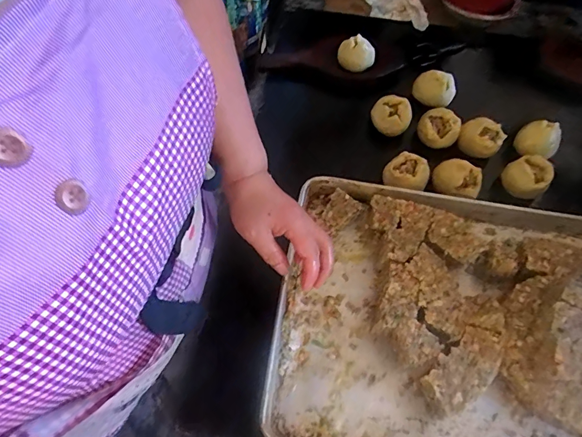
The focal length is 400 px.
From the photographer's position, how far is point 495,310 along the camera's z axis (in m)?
0.555

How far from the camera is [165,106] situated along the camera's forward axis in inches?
9.75

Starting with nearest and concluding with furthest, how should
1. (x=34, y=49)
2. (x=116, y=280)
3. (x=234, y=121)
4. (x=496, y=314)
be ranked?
1. (x=34, y=49)
2. (x=116, y=280)
3. (x=234, y=121)
4. (x=496, y=314)

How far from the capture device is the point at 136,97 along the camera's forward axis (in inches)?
8.89

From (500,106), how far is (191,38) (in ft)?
3.165

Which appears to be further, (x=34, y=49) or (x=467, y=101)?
(x=467, y=101)

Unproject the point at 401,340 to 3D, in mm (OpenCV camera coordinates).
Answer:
(151, 166, 551)

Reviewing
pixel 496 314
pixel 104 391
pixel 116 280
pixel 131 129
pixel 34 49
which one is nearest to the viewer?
pixel 34 49

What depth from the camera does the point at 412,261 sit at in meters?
0.597

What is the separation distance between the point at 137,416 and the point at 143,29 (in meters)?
0.509

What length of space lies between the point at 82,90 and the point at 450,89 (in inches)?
29.58

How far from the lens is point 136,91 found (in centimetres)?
22.6

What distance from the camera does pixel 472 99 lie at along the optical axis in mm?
1052

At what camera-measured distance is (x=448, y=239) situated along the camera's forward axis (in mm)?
629

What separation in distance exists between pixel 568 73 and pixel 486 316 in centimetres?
69.0

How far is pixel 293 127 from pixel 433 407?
61.7 cm

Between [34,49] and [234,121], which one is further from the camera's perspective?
[234,121]

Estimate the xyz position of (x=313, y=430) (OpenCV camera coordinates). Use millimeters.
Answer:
(30, 277, 528)

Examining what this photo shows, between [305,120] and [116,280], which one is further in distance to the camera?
[305,120]

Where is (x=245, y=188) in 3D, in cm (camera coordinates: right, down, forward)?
(-4.8, -3.2, 42.7)

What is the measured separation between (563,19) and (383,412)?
42.78 inches

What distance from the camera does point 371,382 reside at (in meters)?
0.565

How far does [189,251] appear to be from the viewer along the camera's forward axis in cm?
39.8
